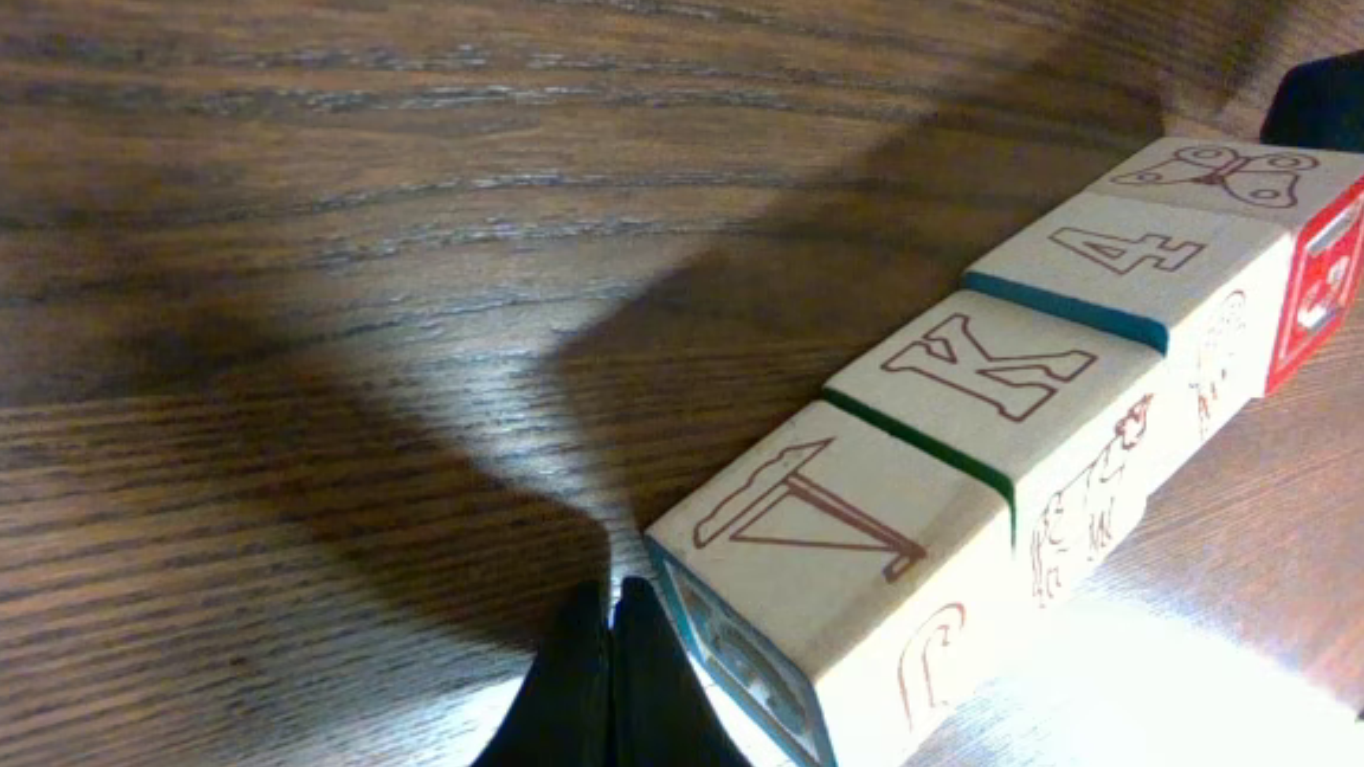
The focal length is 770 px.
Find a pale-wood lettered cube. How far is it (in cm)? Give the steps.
Pixel: (839, 578)
Edges: (734, 464), (962, 692)
Size in pixels = sqrt((962 - 734)^2 + (692 - 464)^2) = 322 px
Actual size ≈ 3.7 cm
Distance from the camera = focal length * actual size / size in pixels = 770 * 3.7 / 322 = 8.8 cm
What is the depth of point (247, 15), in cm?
5.7
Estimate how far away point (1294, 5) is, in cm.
15.0
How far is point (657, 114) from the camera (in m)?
0.079
